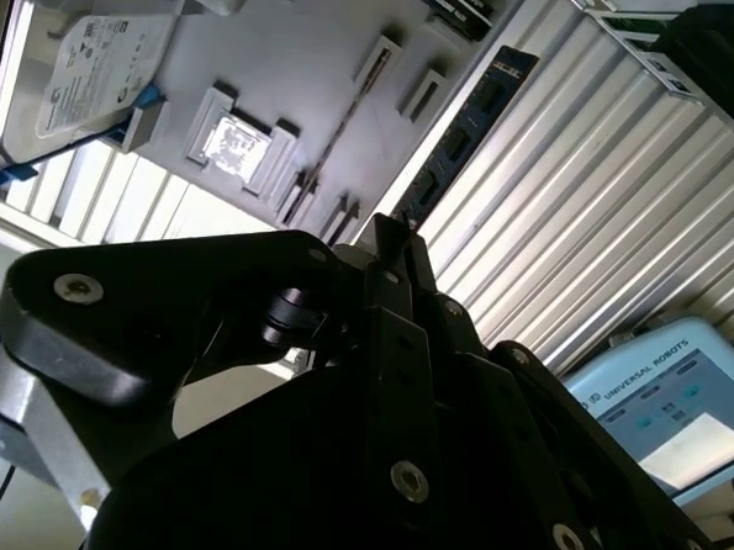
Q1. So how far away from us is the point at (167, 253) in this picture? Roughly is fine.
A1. 9cm, roughly.

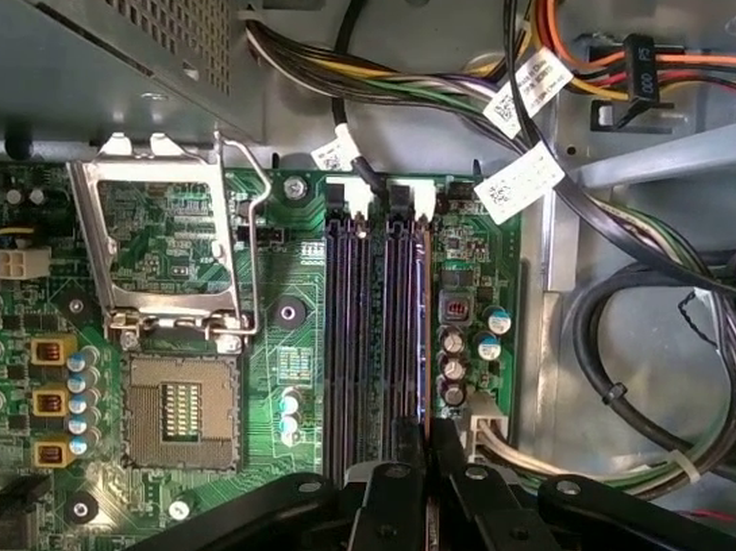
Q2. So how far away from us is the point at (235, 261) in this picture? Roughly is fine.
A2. 18cm, roughly.

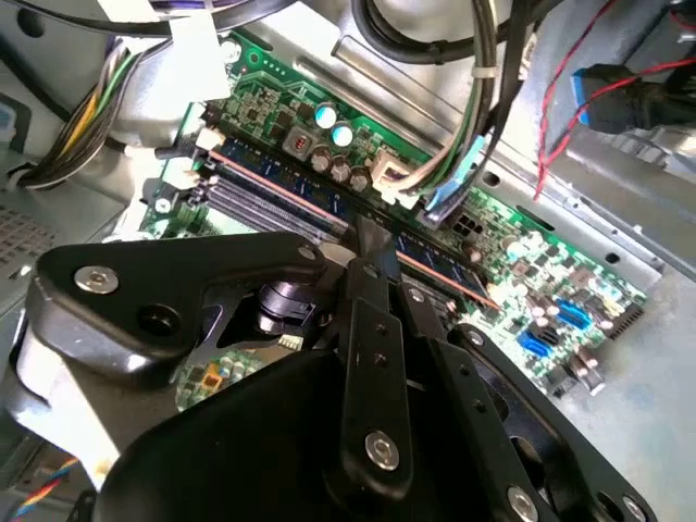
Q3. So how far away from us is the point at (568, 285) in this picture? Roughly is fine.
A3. 22cm, roughly.

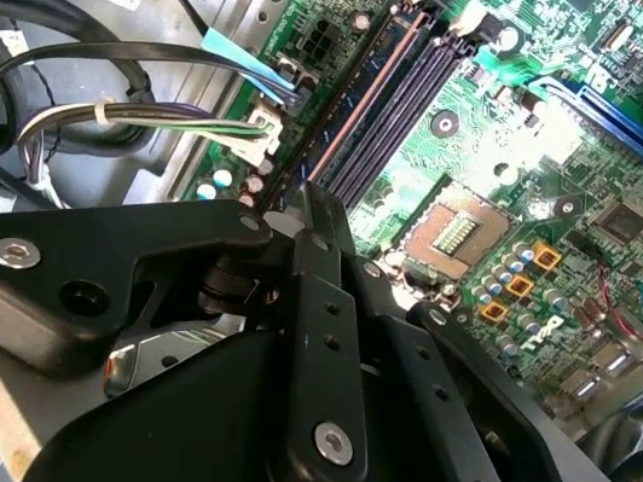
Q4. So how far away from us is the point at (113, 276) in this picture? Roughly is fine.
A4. 7cm, roughly.

